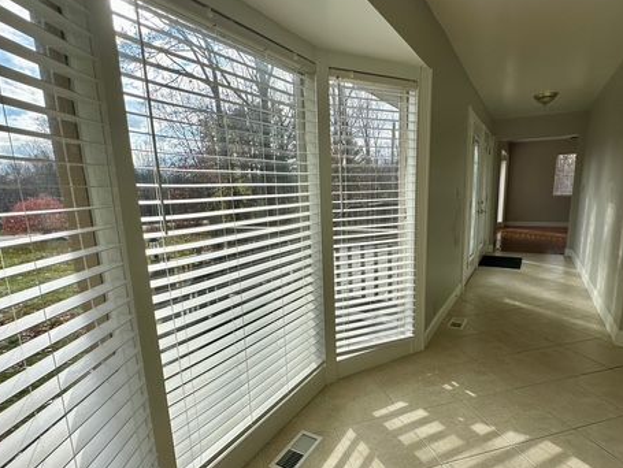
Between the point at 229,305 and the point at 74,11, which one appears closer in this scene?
the point at 74,11

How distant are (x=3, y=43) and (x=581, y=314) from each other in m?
4.21

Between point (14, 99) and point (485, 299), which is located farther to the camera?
point (485, 299)

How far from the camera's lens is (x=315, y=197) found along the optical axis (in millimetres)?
1977

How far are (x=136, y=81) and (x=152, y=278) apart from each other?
603 millimetres

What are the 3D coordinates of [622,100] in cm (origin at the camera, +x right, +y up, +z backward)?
(292, 123, -327)

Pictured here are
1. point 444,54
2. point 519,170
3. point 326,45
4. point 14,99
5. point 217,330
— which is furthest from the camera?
point 519,170

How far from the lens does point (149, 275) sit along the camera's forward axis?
45.3 inches

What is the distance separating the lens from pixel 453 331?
295 cm

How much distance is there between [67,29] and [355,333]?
6.50ft

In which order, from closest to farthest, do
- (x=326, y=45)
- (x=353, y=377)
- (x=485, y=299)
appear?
(x=326, y=45) < (x=353, y=377) < (x=485, y=299)

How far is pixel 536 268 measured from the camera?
5014 millimetres

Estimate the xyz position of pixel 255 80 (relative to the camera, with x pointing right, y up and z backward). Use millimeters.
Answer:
(-228, 637, -1572)

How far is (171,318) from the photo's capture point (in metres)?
1.23

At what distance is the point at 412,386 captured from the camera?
213 centimetres

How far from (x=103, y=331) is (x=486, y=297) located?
12.7 feet

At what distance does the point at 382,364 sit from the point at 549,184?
364 inches

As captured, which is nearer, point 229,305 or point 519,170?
point 229,305

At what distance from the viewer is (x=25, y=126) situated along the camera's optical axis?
2.79 ft

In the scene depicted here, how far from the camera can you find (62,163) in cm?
91

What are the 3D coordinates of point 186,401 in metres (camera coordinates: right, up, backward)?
(-0.46, -0.63, -1.31)

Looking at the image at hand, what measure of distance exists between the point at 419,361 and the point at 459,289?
5.68 feet

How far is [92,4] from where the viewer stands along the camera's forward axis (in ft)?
3.29
